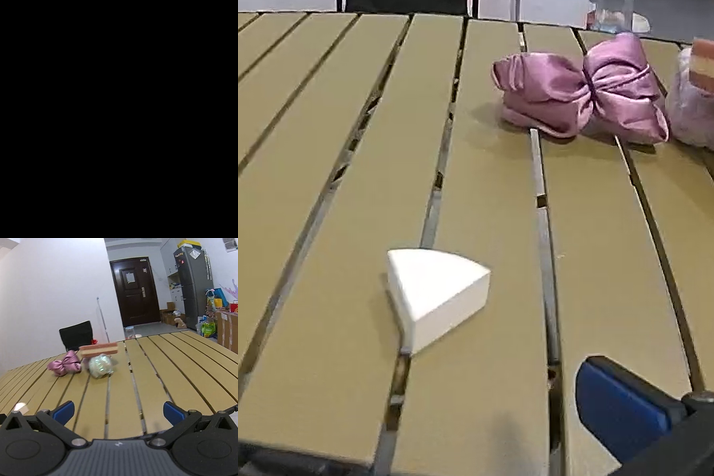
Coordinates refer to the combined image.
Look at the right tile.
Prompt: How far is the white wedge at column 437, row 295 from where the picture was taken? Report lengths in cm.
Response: 23.1 centimetres

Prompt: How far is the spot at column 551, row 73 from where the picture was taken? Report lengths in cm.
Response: 36.5 centimetres

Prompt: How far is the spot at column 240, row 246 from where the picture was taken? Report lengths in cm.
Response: 27.7 centimetres

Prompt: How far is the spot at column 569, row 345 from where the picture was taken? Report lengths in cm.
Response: 24.3 centimetres

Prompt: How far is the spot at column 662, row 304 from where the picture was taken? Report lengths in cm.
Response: 26.8 centimetres

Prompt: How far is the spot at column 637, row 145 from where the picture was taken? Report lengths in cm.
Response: 39.9 centimetres

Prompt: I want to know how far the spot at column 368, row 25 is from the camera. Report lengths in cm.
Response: 59.3 centimetres

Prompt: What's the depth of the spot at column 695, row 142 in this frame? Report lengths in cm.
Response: 39.3 centimetres

